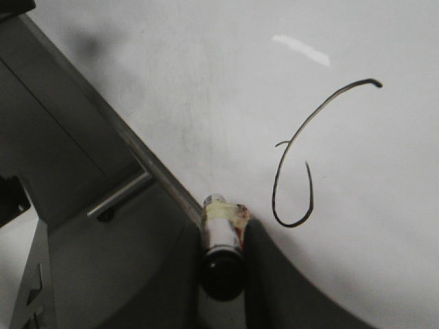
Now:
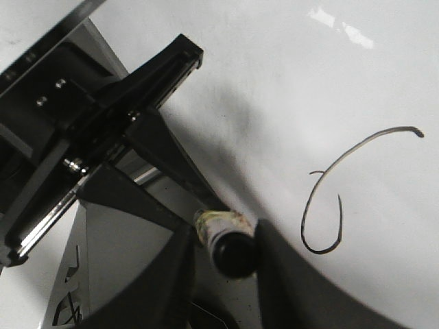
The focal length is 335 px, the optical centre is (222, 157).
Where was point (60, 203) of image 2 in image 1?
moved
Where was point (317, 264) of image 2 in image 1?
[292, 239]
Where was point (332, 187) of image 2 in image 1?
[299, 155]
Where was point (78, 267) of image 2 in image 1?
[41, 289]
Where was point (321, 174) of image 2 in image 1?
[287, 144]
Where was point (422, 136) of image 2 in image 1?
[381, 85]
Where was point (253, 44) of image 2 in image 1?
[208, 26]
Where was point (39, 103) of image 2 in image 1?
moved
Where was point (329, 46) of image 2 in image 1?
[282, 15]
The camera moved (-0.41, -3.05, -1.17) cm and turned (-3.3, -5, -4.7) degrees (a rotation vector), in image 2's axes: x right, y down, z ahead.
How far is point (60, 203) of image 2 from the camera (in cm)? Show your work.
In image 1: it moved, so can't triangulate
Depth: about 18.0 cm
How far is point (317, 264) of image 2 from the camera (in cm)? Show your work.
In image 1: (292, 239)
Lens distortion: small
Corrected for the turn = (292, 239) rotated by (3.3, 5, 4.7) degrees = (316, 227)
Disparity in y = 227 - 264 = -37 px
Pixels from centre = 227 - 157 = 70 px
Depth = (focal length * move down - pixels from centre * move ahead) / disparity = (335 * (-3.05) - 70 * (-1.17)) / (-37) = (-1021.75 - (-81.9)) / (-37) = -939.85 / (-37) = 25.4 cm
